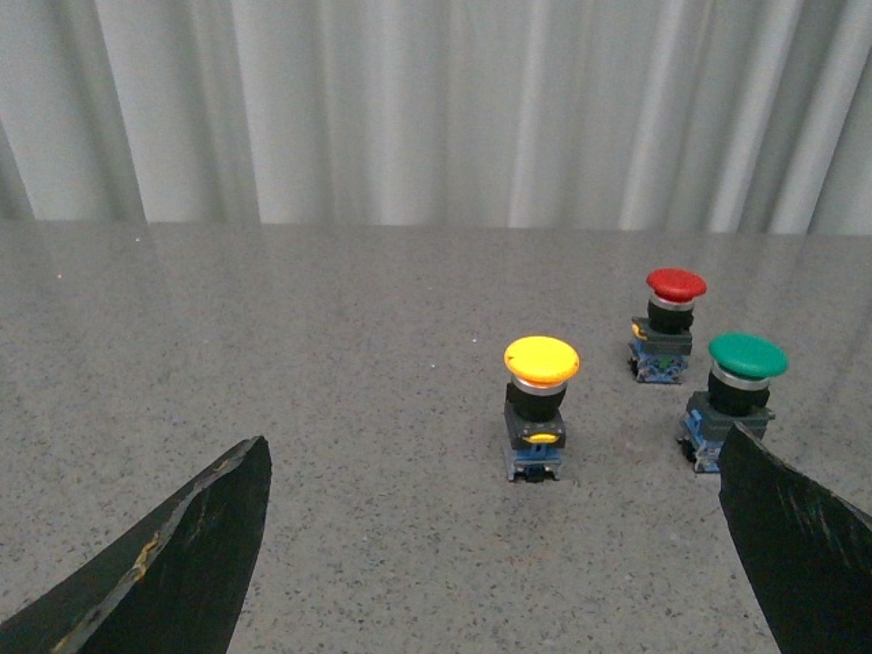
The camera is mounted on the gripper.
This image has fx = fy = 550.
Q1. Would a 20 millimetres slot accommodate the yellow button at <540, 360> widthwise? Return JSON.
A1. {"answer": false}

Q2. closer to camera: the red-capped button at <676, 285> or the yellow button at <540, 360>? Return JSON.
A2. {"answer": "yellow button"}

